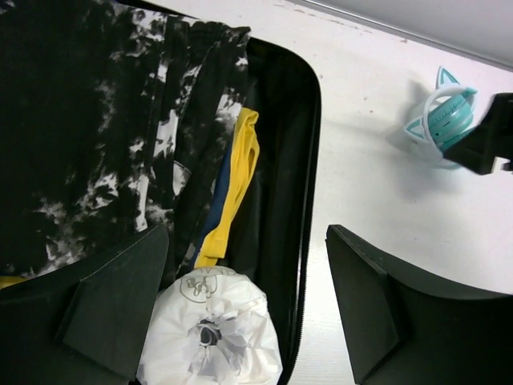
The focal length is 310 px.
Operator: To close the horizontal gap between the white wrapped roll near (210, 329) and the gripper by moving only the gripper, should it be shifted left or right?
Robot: left
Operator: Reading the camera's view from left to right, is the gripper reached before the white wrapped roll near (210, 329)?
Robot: no
